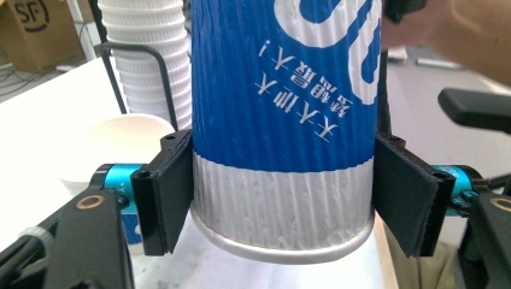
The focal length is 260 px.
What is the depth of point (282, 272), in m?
0.204
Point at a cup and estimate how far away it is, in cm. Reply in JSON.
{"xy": [280, 149], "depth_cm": 7.2}
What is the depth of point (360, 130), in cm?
7.5
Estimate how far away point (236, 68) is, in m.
0.069
